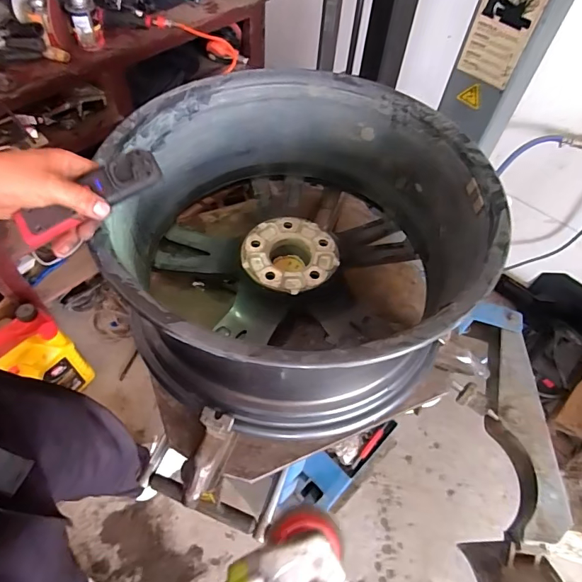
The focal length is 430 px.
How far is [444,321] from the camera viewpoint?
1.385 feet

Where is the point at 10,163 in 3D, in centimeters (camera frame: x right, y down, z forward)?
(-26.2, -11.9, 38.5)

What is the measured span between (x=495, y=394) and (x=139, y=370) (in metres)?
1.06

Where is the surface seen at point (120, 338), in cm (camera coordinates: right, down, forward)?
(-58.4, 16.1, 145.2)

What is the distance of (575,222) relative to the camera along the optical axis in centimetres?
132.5

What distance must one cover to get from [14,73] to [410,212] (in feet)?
2.97

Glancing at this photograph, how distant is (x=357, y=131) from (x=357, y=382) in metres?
0.41

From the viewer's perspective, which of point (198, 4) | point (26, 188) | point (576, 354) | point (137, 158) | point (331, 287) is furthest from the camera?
point (576, 354)

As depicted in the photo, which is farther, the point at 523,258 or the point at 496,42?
the point at 523,258

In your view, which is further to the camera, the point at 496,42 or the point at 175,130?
the point at 496,42

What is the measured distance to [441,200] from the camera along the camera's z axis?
0.64 meters

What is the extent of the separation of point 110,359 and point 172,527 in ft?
1.82

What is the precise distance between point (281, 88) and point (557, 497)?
3.396 feet

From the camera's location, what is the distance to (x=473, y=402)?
1.10 metres

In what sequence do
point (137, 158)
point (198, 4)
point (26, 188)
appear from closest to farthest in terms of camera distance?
point (26, 188) → point (137, 158) → point (198, 4)

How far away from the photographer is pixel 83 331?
4.757 feet

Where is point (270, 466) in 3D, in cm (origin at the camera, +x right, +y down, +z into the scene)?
(-2.9, 24.3, 60.6)

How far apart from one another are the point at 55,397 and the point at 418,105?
2.333 ft

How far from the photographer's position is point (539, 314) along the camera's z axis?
1547mm

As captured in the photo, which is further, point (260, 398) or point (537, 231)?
point (537, 231)

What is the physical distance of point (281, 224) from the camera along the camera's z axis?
2.240 feet

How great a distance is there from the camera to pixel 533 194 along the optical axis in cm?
134.7

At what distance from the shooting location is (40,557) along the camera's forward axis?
19.07 inches
